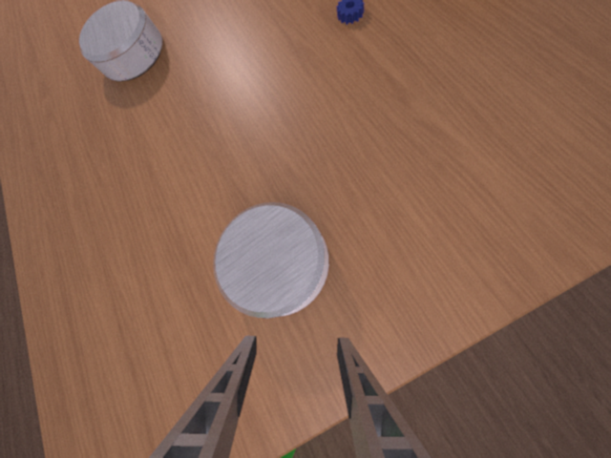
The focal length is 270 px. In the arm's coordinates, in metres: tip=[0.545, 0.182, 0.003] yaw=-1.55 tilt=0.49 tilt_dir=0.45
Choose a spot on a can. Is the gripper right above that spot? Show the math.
Can: at (270, 260)
Going straight down, the gripper lands at: (323, 326)
Error right in the image ~ -0.033 m
Error up in the image ~ 0.046 m
Image right, in the arm's axes = (cos(yaw), sin(yaw)) = (cos(-1.55), sin(-1.55)) = (0.021, -1.000)
Image up, in the arm's axes = (-sin(yaw), cos(yaw)) = (1.000, 0.021)
Move = error right * image right + error up * image up = -0.033 * (0.021, -1.000) + 0.046 * (1.000, 0.021) = (0.045, 0.034) m
Target = tip + move = (0.545, 0.182) + (0.045, 0.034) = (0.590, 0.216) m
Distance to move = sqrt(0.045**2 + 0.034**2) = 0.056 m
Lined up (within 0.02 m)? 0.056 >= 0.02, so no
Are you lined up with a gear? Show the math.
Gear: at (349, 10)
Going straight down, the gripper lands at: (323, 326)
Error right in the image ~ 0.026 m
Error up in the image ~ 0.302 m
Image right, in the arm's axes = (cos(yaw), sin(yaw)) = (cos(-1.55), sin(-1.55)) = (0.021, -1.000)
Image up, in the arm's axes = (-sin(yaw), cos(yaw)) = (1.000, 0.021)
Move = error right * image right + error up * image up = 0.026 * (0.021, -1.000) + 0.302 * (1.000, 0.021) = (0.303, -0.020) m
Target = tip + move = (0.545, 0.182) + (0.303, -0.020) = (0.848, 0.162) m
Distance to move = sqrt(0.303**2 + (-0.020)**2) = 0.304 m
Lined up (within 0.02 m)? 0.304 >= 0.02, so no
